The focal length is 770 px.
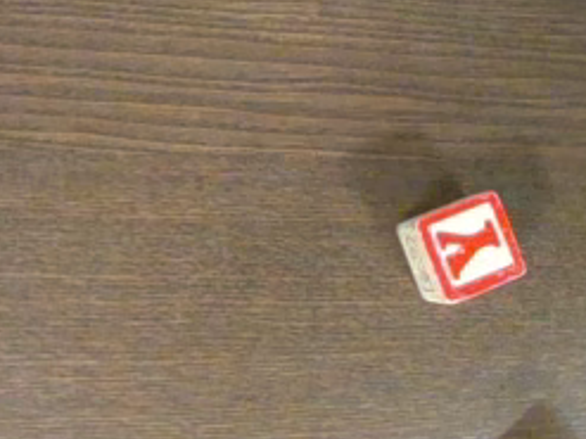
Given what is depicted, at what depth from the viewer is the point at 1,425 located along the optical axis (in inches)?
10.52

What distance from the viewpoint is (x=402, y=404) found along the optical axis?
0.908 ft

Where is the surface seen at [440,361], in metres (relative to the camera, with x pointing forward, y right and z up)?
(0.279, 0.054, -0.052)

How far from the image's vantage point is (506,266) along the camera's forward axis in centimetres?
25.0

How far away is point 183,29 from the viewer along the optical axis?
0.926ft

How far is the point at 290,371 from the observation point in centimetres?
27.5

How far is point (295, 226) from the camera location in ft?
0.92

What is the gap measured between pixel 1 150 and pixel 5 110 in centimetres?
1.4

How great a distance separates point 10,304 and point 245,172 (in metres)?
0.09

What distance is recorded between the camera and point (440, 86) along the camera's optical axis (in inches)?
11.31

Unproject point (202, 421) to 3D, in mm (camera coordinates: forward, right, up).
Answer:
(272, -31, -71)

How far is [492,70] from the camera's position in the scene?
0.29 metres

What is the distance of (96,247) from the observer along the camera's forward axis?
0.27 metres

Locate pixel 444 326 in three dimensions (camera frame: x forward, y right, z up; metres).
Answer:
(0.280, 0.056, -0.039)

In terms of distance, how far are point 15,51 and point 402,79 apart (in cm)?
14.0

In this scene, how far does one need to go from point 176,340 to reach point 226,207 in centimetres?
5.0

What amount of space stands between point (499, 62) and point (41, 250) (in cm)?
18.1

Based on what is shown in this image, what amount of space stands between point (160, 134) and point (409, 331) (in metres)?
0.12
